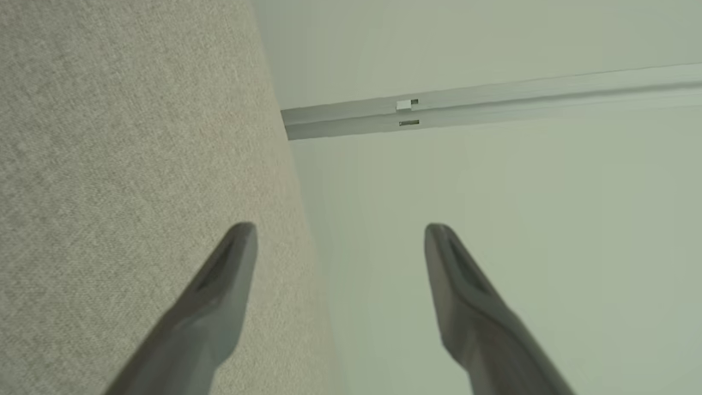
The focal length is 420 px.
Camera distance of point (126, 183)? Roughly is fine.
18 cm
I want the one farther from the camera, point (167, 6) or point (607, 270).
point (607, 270)
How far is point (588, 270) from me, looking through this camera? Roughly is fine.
88 cm
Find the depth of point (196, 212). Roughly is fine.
23 cm
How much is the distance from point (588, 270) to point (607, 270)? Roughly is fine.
4 cm
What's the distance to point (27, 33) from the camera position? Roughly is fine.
14 cm
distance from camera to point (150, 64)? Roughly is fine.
21 cm
